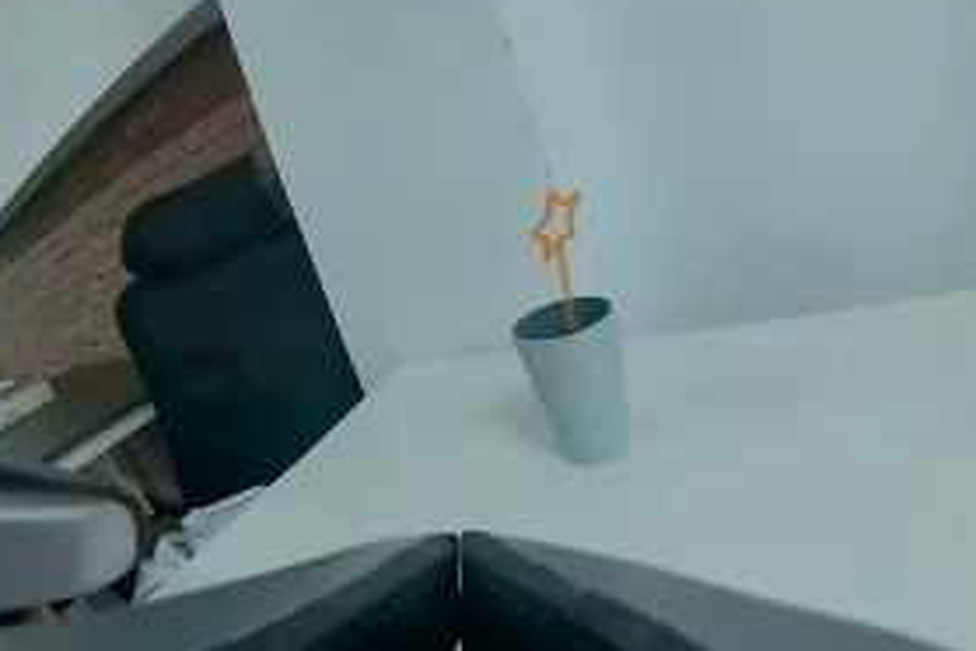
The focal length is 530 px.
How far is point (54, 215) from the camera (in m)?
1.518
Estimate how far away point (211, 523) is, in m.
0.855
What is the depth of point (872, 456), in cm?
28.7
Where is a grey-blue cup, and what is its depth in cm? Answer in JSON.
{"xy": [575, 376], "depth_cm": 36.3}
